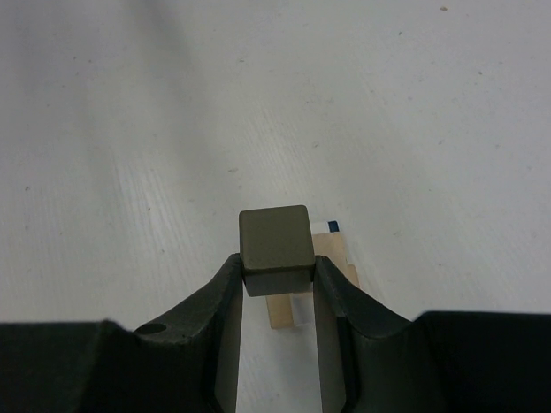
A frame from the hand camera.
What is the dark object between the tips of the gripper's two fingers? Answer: It is a plain cube-shaped block.
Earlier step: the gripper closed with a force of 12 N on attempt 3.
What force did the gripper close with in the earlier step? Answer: 12 N
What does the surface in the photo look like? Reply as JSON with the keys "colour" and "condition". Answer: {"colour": "pale grey or white", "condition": "marked with small specks and scuffs"}
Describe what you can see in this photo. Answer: A black two-fingered gripper reaches in from the bottom of the view, with a block at its fingertips. Some tan pieces are partly hidden behind it. The rest of the view is mostly bare surface.
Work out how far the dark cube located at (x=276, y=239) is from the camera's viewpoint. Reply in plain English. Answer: Estimated at 0.133 m.
